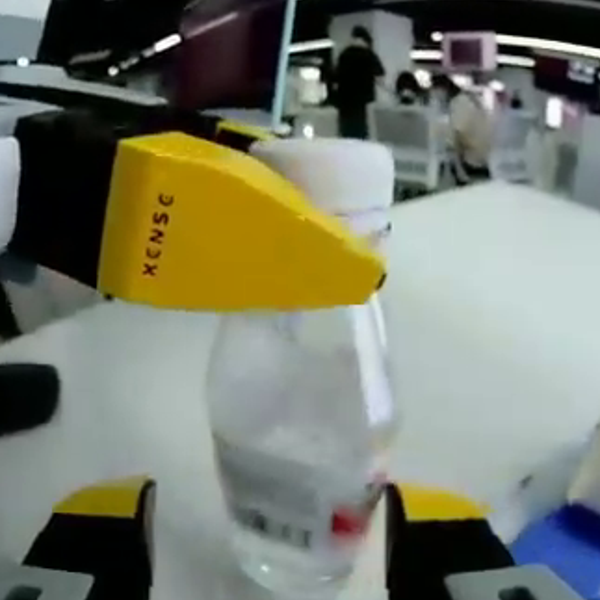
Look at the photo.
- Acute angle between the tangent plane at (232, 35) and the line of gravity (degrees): 12
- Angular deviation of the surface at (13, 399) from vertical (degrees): 76
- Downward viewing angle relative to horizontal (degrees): 30
